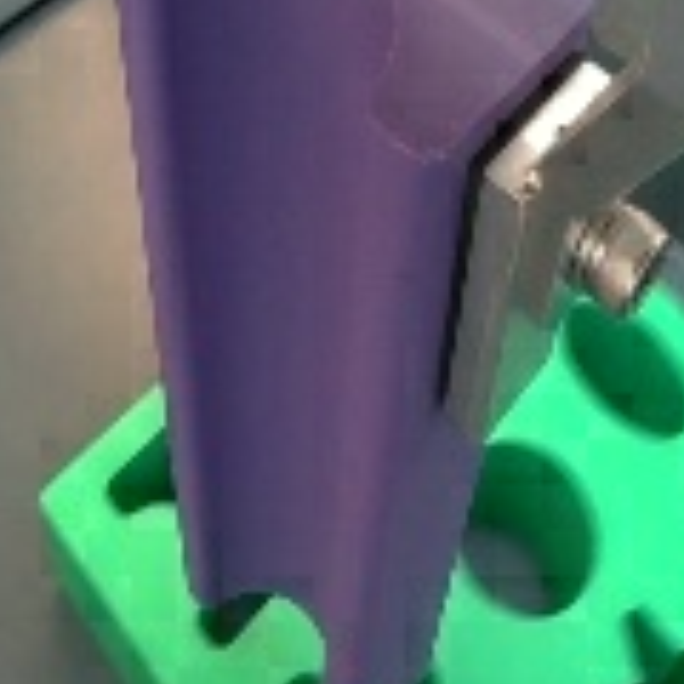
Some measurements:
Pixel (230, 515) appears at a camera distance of 193 millimetres.
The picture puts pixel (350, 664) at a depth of 169 millimetres.
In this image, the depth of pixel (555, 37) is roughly 106 millimetres.
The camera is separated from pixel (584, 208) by 108 millimetres.
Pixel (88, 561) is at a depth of 287 millimetres.
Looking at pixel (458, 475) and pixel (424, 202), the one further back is pixel (458, 475).
